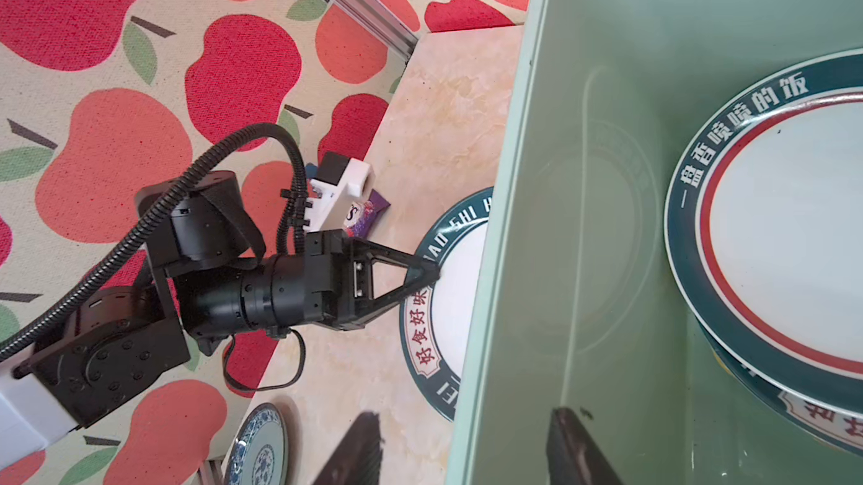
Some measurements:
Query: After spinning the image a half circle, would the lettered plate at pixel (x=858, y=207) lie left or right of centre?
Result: Left
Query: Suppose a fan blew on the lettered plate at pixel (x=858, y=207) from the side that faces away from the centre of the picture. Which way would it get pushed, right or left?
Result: Left
